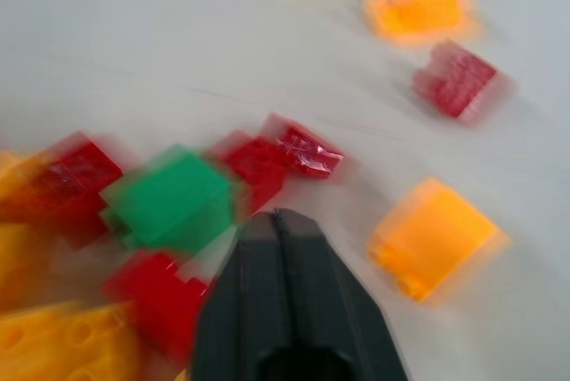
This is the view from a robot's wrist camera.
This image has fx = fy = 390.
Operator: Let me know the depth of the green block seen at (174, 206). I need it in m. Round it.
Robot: ~0.14 m
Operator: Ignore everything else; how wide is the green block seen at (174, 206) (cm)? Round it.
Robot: ~4 cm
